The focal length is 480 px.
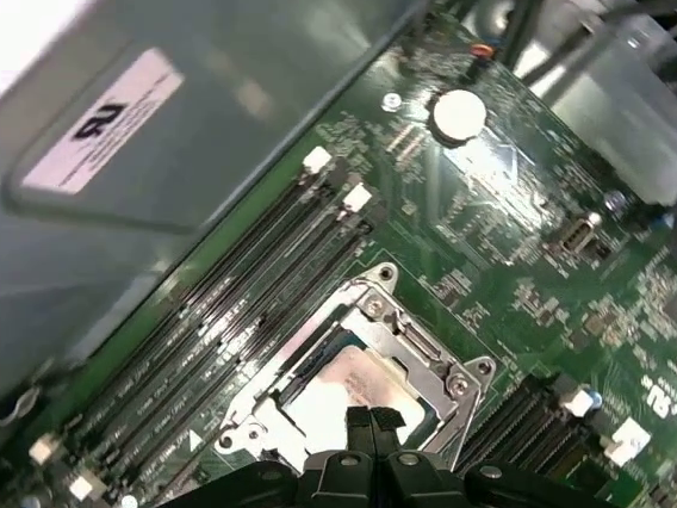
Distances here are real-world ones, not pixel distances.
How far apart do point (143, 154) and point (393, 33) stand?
12.7cm

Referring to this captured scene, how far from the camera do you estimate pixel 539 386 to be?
0.617 ft

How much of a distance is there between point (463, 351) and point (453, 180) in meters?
0.07

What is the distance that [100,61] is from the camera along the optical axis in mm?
67

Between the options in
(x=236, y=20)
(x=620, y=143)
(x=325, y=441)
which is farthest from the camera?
(x=620, y=143)

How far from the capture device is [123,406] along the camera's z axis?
189 mm

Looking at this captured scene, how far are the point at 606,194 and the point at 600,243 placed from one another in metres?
0.02

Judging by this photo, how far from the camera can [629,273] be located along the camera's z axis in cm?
19.5

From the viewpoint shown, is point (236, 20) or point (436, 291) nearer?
point (236, 20)

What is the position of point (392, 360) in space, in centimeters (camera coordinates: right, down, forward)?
(2.1, 4.2, 18.6)

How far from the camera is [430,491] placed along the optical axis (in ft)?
0.33

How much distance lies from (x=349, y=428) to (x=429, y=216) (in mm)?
91

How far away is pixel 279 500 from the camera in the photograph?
0.10 metres

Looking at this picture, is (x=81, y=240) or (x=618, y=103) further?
(x=618, y=103)

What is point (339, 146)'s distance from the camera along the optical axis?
19.1 centimetres

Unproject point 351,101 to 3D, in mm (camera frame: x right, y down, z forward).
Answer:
(5, -62, 191)

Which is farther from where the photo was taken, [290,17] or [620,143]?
[620,143]

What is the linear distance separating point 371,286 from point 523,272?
6.4cm

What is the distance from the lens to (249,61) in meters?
0.11

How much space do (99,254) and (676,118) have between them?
238mm

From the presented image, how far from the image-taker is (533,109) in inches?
7.60

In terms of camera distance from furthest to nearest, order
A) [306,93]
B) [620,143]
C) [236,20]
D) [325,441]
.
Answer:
[620,143] > [325,441] > [306,93] > [236,20]

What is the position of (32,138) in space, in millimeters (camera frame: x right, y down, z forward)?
(-44, -17, 68)
